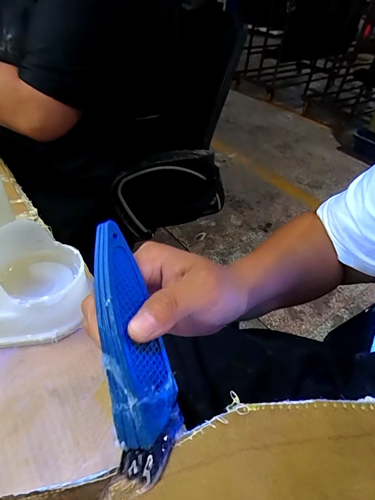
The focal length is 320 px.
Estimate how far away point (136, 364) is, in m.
0.170
